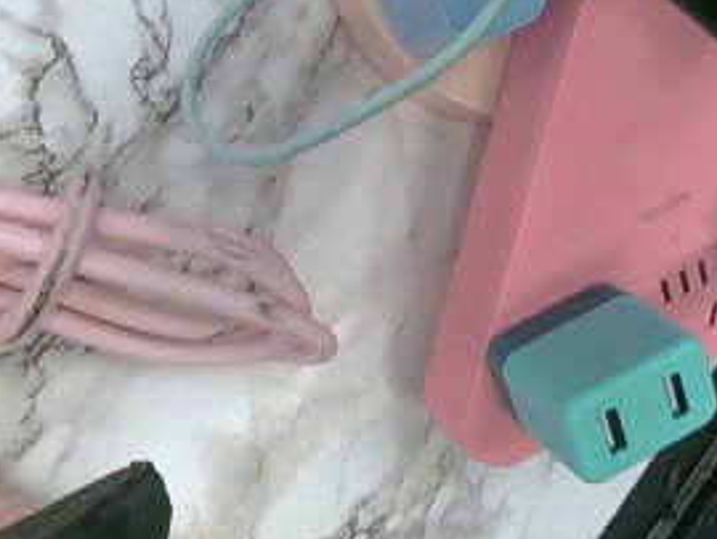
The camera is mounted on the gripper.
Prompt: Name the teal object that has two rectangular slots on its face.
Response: A USB charging adapter

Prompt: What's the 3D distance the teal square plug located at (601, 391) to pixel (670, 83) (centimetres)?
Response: around 8.5 cm

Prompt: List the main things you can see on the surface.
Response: Pink power strip, teal USB adapter, bundled pink cable, light teal cord, round peach object with a blue part

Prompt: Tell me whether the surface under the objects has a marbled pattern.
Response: Yes, the surface is white with dark marble-like veins.

